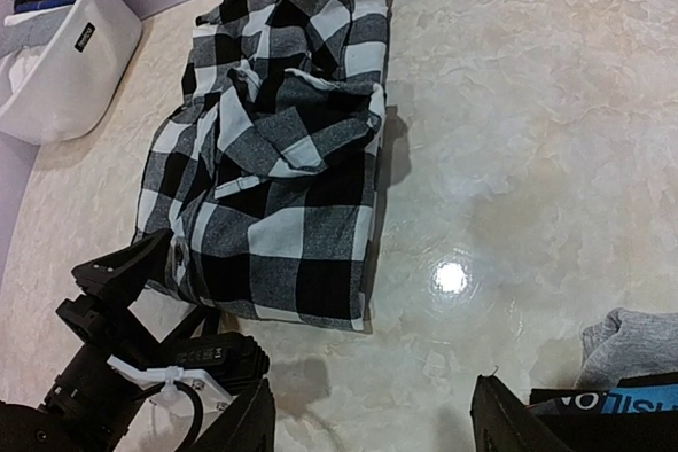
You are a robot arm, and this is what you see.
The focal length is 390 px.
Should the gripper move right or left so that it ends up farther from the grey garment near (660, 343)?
left
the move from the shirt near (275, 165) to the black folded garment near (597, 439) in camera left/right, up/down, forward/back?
right: 17.5 cm, down: 14.0 cm, back: 11.7 cm
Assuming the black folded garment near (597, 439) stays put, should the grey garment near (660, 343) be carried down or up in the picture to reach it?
down
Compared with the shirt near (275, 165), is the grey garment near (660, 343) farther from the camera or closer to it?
closer
